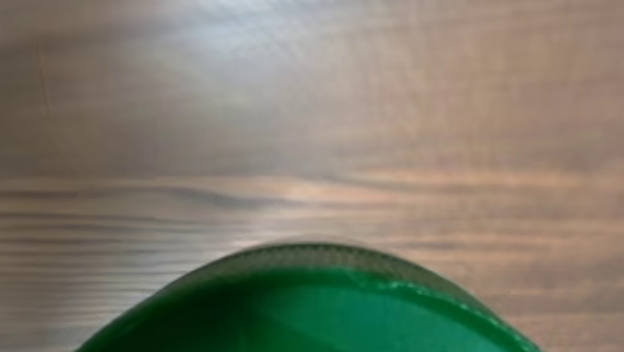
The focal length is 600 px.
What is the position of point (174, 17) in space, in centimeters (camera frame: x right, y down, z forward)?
(-5.7, -6.5, 25.1)

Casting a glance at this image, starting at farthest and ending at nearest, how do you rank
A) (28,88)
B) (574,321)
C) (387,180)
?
1. (574,321)
2. (387,180)
3. (28,88)

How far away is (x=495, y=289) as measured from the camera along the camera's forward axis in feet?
1.07

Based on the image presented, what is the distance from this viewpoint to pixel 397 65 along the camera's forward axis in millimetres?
281

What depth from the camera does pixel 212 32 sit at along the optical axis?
0.26 meters

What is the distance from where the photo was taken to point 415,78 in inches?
11.21

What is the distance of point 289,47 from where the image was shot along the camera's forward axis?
266mm

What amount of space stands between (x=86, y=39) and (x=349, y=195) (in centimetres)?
13.6

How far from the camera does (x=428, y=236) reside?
0.31 metres

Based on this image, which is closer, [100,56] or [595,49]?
[100,56]

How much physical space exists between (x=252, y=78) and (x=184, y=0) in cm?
4.3

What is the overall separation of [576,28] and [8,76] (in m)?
0.26

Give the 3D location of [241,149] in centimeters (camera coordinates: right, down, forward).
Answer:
(-3.2, -1.2, 27.2)

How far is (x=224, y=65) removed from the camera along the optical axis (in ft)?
0.86

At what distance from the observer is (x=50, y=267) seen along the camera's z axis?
26.3cm

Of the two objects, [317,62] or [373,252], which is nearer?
[317,62]

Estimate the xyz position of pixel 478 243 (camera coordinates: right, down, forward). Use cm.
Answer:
(8.6, 3.6, 31.7)

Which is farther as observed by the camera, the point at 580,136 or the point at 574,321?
the point at 574,321

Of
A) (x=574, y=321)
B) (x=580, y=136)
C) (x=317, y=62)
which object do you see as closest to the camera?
(x=317, y=62)

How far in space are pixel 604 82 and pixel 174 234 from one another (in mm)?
224

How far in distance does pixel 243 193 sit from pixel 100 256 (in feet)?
0.23

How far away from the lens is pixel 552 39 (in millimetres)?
297

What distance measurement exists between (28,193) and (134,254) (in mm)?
53
